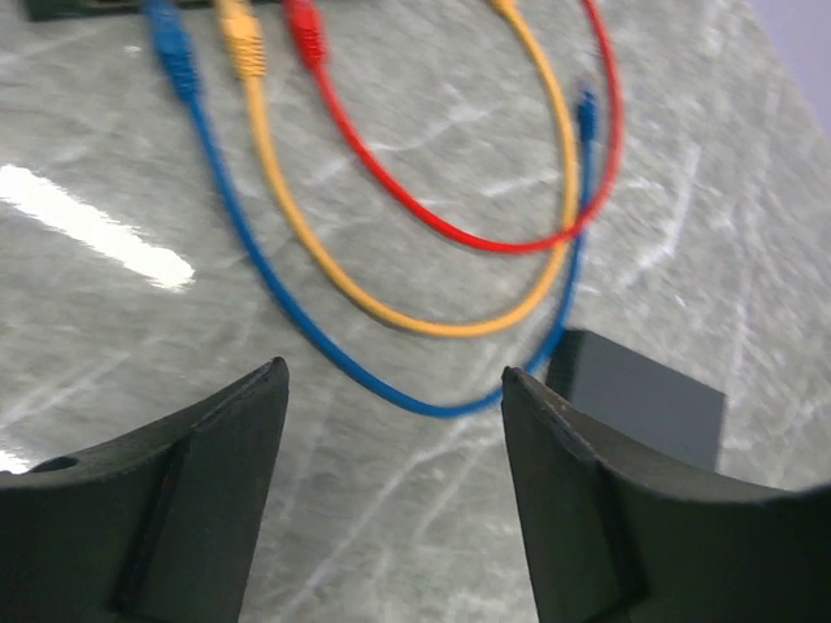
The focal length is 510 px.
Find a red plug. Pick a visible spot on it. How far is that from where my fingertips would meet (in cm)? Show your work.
Where the fingertips would meet: at (393, 375), depth ≈ 14.9 cm
Red plug: at (304, 20), depth ≈ 21.8 cm
Forward = object depth - fingertip depth = 21.8 - 14.9 = 6.9 cm
Right of the fingertips ≈ -4.1 cm
Down from the fingertips ≈ -14.5 cm
Total distance = √(forward² + right² + down²) = √(6.9² + (-4.1)² + (-14.5)²) = 16.6 cm
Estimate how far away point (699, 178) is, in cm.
40.1
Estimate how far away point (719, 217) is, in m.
0.415
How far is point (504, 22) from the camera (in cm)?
29.9
